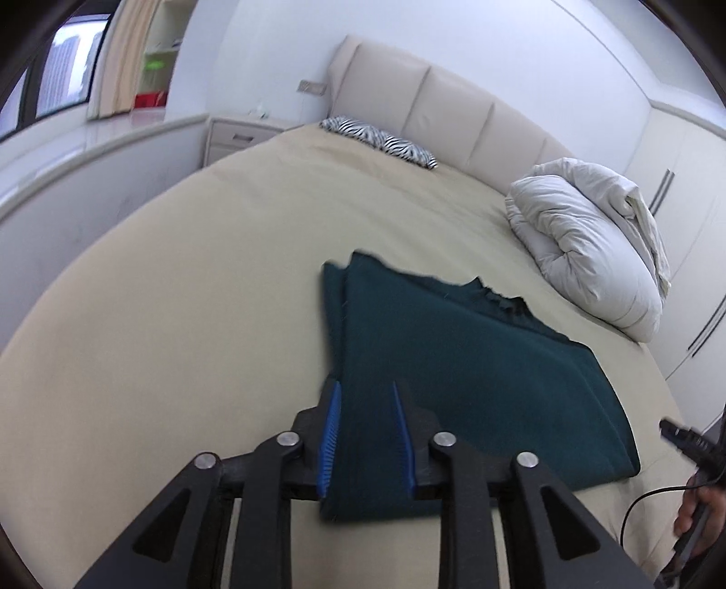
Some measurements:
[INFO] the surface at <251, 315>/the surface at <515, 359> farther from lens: surface at <515, 359>
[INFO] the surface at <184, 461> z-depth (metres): 0.116
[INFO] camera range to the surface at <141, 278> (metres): 0.187
